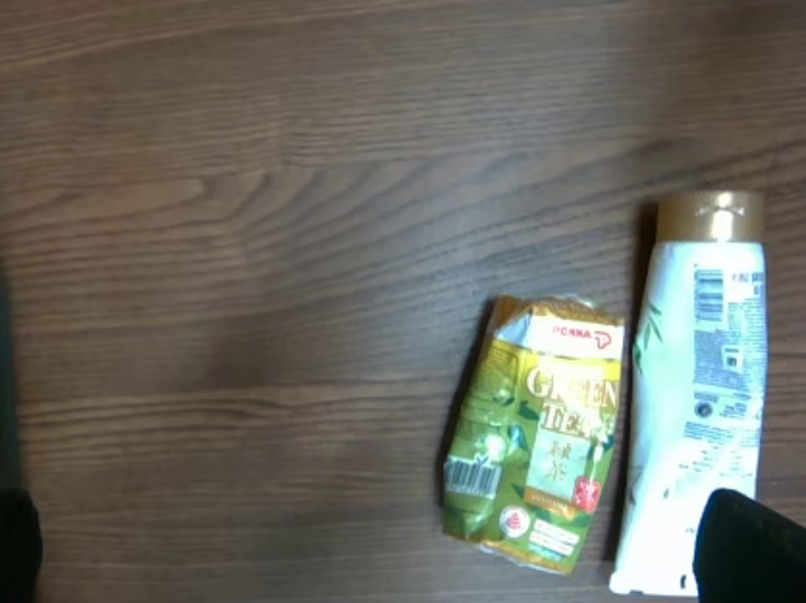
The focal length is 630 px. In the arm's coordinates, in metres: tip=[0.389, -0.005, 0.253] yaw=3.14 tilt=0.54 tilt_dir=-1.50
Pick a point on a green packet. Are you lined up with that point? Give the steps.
Green packet: at (529, 461)
Where the gripper would land: (375, 398)
Gap right in the picture ≈ 0.078 m
Gap up in the picture ≈ -0.027 m
Picture right, in the arm's axes = (cos(yaw), sin(yaw)) = (cos(3.14), sin(3.14)) = (-1.000, 0.002)
Picture up, in the arm's axes = (-sin(yaw), cos(yaw)) = (-0.002, -1.000)
Move = gap right * picture right + gap up * picture up = 0.078 * (-1.000, 0.002) + (-0.027) * (-0.002, -1.000) = (-0.078, 0.027) m
Goal = tip + move = (0.389, -0.005) + (-0.078, 0.027) = (0.311, 0.022) m
Length of the move = sqrt((-0.078)^2 + 0.027^2) = 0.083 m
Lined up (within 0.02 m)? 0.083 >= 0.02, so no
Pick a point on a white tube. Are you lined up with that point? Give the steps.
White tube: at (698, 345)
Where the gripper would land: (375, 398)
Gap right in the picture ≈ 0.160 m
Gap up in the picture ≈ 0.031 m
Picture right, in the arm's axes = (cos(yaw), sin(yaw)) = (cos(3.14), sin(3.14)) = (-1.000, 0.002)
Picture up, in the arm's axes = (-sin(yaw), cos(yaw)) = (-0.002, -1.000)
Move = gap right * picture right + gap up * picture up = 0.160 * (-1.000, 0.002) + 0.031 * (-0.002, -1.000) = (-0.160, -0.031) m
Goal = tip + move = (0.389, -0.005) + (-0.160, -0.031) = (0.229, -0.036) m
Length of the move = sqrt((-0.160)^2 + (-0.031)^2) = 0.163 m
Lined up (within 0.02 m)? 0.163 >= 0.02, so no
